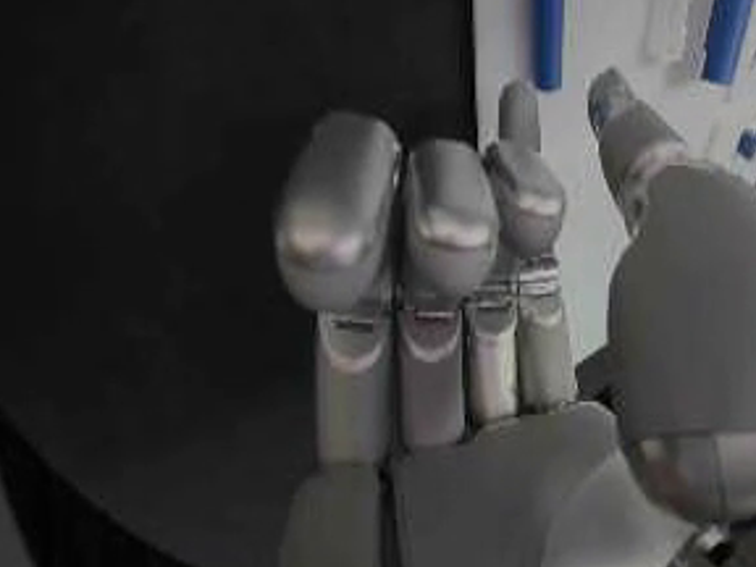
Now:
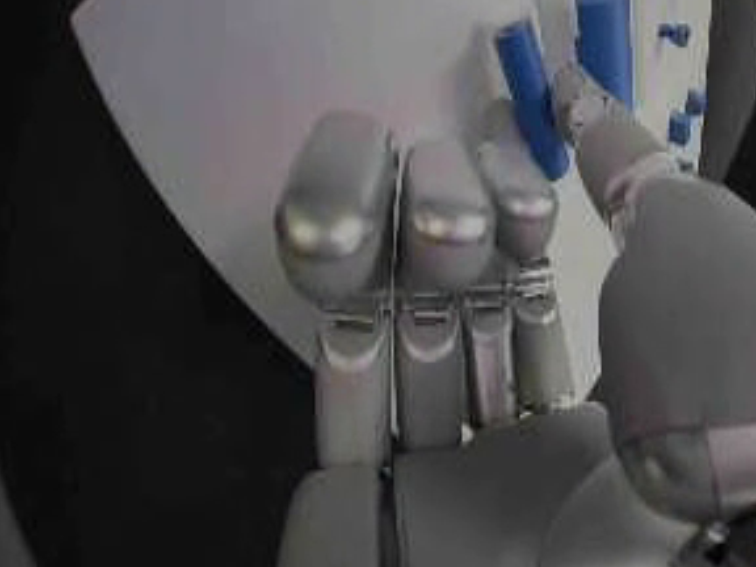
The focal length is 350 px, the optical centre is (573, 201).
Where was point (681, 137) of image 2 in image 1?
[748, 151]
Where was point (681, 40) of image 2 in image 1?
out of view
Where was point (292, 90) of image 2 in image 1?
out of view
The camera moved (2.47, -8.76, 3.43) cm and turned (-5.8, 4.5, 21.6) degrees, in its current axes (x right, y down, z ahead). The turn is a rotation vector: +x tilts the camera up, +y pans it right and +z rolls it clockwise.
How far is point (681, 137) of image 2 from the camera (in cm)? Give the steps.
Match in image 1: (748, 151)
Lens distortion: too large to triangulate
Depth ≈ 31.0 cm
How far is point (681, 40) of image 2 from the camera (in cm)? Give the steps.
Match in image 1: out of view, so can't triangulate
Depth ≈ 23.4 cm
